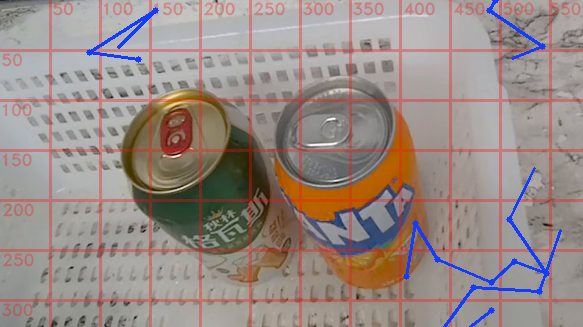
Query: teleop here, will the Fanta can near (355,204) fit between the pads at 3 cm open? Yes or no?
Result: no
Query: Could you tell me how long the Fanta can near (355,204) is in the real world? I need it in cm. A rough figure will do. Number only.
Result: 11
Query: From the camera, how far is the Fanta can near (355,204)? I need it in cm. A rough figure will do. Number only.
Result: 22
